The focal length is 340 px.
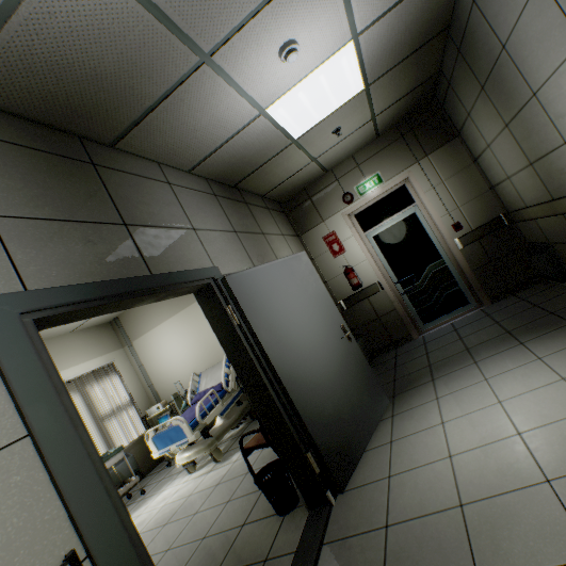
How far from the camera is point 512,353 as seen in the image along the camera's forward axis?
3508mm

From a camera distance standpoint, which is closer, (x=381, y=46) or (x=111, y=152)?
(x=111, y=152)

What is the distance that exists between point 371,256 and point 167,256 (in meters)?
4.19

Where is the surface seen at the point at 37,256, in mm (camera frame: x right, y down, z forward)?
(-1195, -132, 1694)

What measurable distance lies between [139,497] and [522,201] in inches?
290

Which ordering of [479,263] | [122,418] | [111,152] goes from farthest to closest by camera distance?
[122,418] > [479,263] > [111,152]

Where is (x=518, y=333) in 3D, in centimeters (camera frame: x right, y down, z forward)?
(272, 57, 388)

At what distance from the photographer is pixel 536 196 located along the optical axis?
3838mm

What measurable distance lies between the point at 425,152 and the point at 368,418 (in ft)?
14.1

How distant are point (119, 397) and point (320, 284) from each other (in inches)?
219

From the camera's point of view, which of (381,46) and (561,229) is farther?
(561,229)

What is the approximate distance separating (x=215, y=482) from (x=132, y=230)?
3747 mm

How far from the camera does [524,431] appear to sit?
7.73 ft

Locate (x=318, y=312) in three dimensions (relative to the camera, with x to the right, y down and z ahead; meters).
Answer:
(0.39, 0.32, 3.70)

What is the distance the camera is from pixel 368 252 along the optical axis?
19.5ft

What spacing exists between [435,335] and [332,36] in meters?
4.45

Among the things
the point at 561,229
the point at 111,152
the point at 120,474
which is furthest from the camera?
the point at 120,474

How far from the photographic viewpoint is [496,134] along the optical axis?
12.9 ft

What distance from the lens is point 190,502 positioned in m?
4.43

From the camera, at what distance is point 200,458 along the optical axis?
6.03 meters

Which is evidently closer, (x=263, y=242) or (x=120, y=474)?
(x=263, y=242)

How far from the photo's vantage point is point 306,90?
3.25m

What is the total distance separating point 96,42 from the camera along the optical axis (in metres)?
1.82
